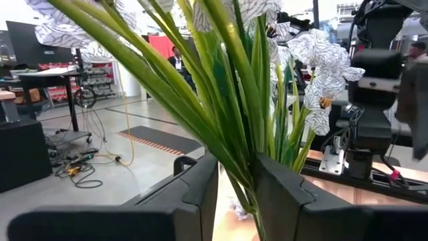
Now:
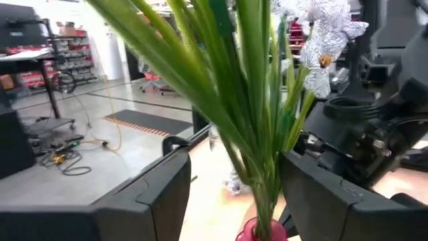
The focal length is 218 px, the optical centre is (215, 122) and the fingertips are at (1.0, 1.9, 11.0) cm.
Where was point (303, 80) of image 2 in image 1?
[305, 119]
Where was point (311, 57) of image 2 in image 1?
[311, 100]
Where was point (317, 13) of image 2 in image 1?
[317, 60]
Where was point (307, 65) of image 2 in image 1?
[308, 107]
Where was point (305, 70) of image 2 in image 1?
[306, 110]
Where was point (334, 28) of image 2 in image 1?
[333, 73]
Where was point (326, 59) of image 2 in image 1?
[325, 101]
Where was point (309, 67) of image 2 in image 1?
[309, 108]
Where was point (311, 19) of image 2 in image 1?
[313, 64]
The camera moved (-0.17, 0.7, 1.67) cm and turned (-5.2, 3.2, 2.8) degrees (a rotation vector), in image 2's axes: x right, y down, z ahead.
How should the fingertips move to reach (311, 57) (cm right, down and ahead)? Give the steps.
Same point in image 1: (311, 100)
Lens distortion: small
Corrected for the turn = (311, 100) rotated by (5.2, -3.2, -2.8) degrees = (296, 76)
Shift in y = 76 − 57 = 19 px
Pixels from centre = 76 − 122 = -46 px
Depth = (focal length × move down − pixels from centre × move ahead) / shift = (218 × 0.7 − (-46) × 1.67) / 19 = (152.6 − (-76.82)) / 19 = 229.42 / 19 = 12.1 cm
Right of the camera = (x − centre x) × depth / focal length = (311 − 215) × 12.1 / 218 = 5.3 cm
Down from the camera = (y − centre y) × depth / focal length = (57 − 122) × 12.1 / 218 = -3.6 cm
Offset = (right, down, depth) − fingertips = (5.3, -3.6, 12.1) − (1.0, 1.9, 11.0) = (4.3, -5.5, 1.1) cm
Between the fingers? no
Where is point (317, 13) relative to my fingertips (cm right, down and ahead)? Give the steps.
Same point in image 1: (317, 60)
Lens distortion: small
Corrected for the turn = (317, 60) rotated by (5.2, -3.2, -2.8) degrees = (302, 35)
Shift in y = 35 − 13 = 22 px
Pixels from centre = 35 − 122 = -87 px
Depth = (focal length × move down − pixels from centre × move ahead) / shift = (218 × 0.7 − (-87) × 1.67) / 22 = (152.6 − (-145.29)) / 22 = 297.89 / 22 = 13.5 cm
Right of the camera ≈ 6.4 cm
Down from the camera ≈ -6.9 cm
Offset = (right, down, depth) − fingertips = (6.4, -6.9, 13.5) − (1.0, 1.9, 11.0) = (5.4, -8.8, 2.5) cm
Between the fingers? no
